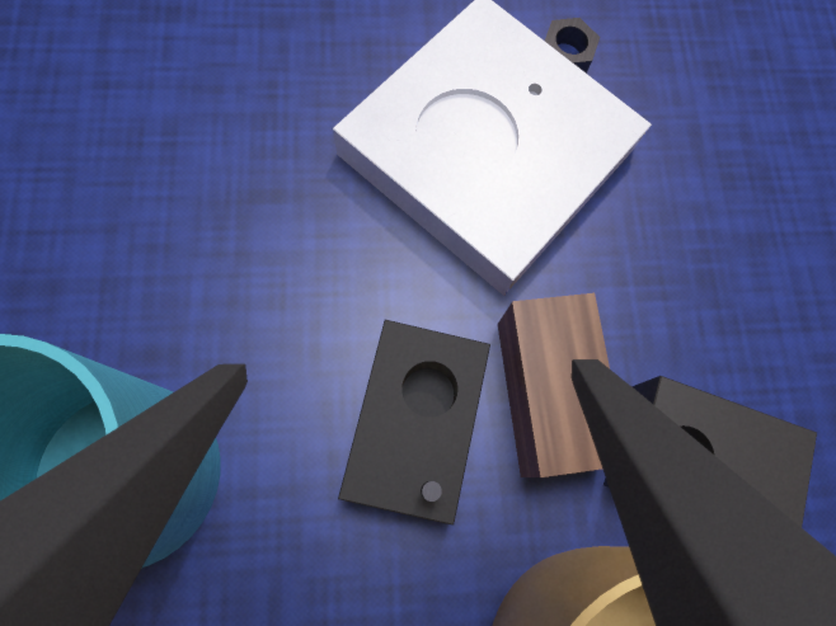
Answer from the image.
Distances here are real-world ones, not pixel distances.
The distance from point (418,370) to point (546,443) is 2.6 inches.
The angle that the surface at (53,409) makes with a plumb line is 0°.
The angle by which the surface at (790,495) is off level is 0°.
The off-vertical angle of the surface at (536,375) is 90°.
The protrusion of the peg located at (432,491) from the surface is 0.6 inches.
